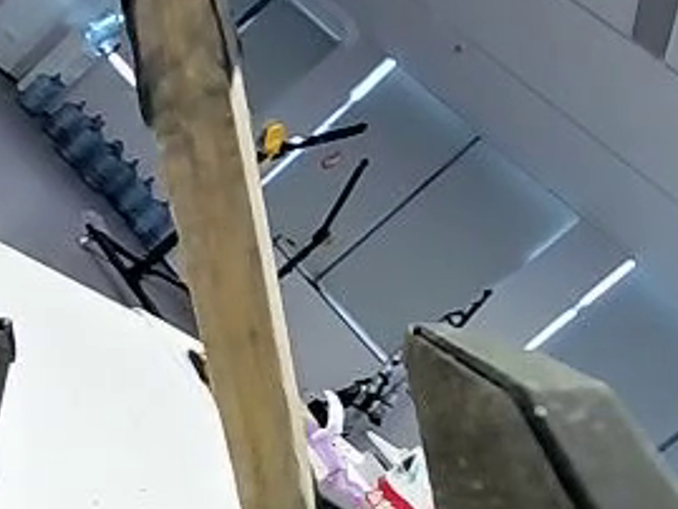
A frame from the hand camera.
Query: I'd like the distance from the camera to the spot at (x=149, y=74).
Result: 9.4cm.
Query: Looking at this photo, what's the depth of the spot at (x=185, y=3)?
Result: 9.2cm.
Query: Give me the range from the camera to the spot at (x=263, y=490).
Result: 11.3cm.
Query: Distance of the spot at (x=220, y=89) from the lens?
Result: 9.4cm.
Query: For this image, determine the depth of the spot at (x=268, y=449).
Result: 11.2cm.
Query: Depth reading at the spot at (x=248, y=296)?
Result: 10.4cm.
